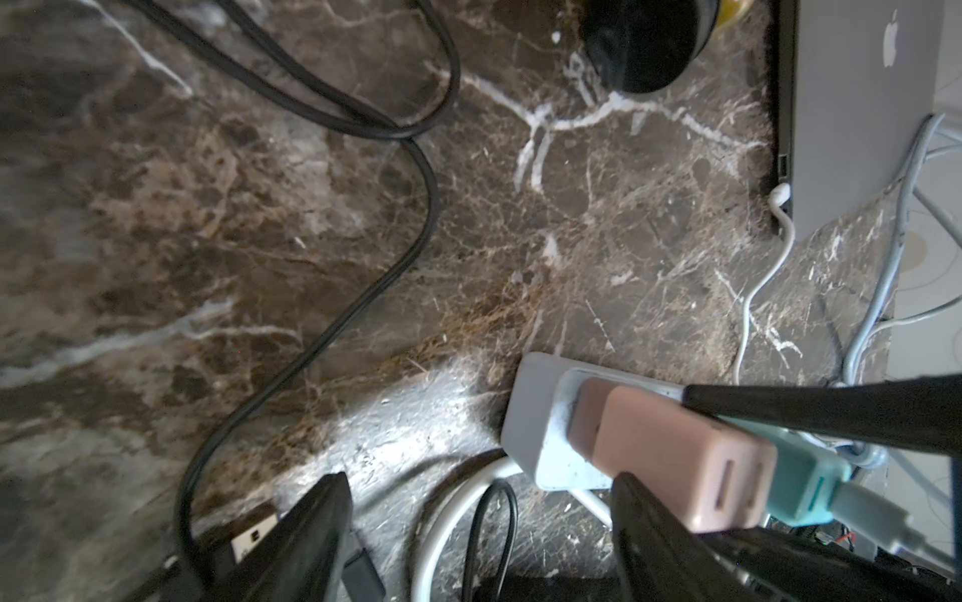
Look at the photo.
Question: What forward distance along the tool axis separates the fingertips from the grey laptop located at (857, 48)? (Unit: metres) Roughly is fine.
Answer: ~0.22 metres

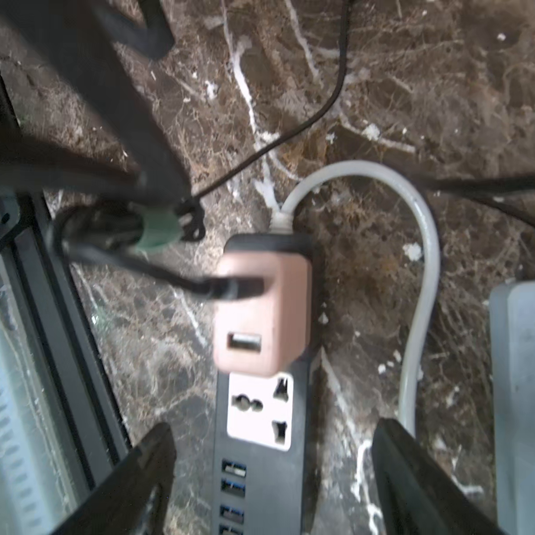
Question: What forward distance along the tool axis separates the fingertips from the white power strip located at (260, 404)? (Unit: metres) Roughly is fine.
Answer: ~0.05 metres

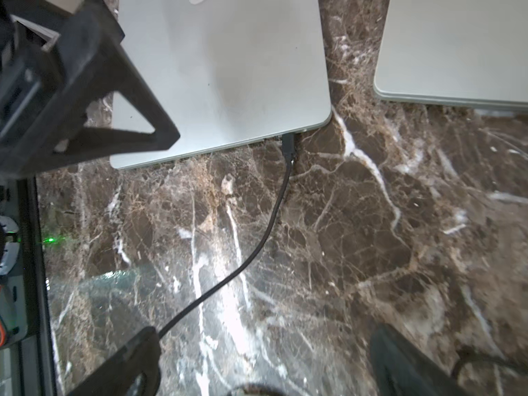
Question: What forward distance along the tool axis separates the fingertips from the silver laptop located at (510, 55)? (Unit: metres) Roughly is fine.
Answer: ~0.10 metres

